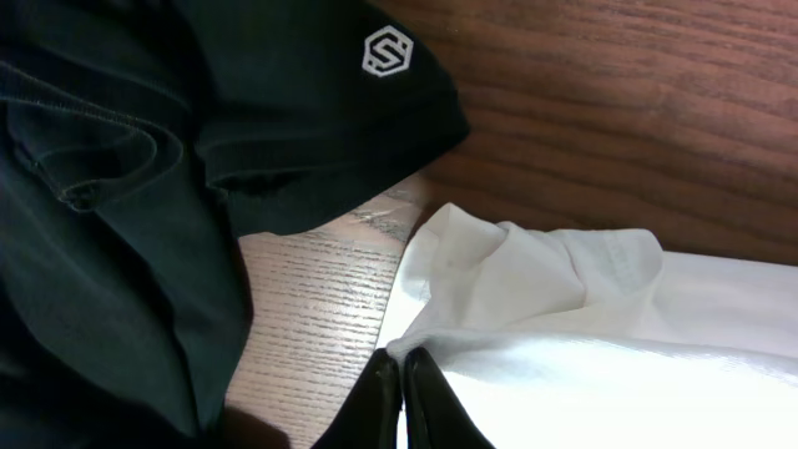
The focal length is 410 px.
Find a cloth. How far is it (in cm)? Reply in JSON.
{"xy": [536, 304], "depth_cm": 17.8}
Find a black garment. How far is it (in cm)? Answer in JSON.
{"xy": [203, 122], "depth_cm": 14.9}
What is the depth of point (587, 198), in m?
0.17
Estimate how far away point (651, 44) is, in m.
0.15
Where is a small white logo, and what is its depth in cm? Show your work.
Position in the image: (389, 45)
Edge pixels: (384, 75), (391, 27)
Span in the image = sqrt((391 - 384)^2 + (75 - 27)^2) = 49 px
True span: about 1.6 cm
Distance from the camera = focal length * true span / span in the image = 410 * 1.6 / 49 = 13.4 cm
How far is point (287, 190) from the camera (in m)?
0.16
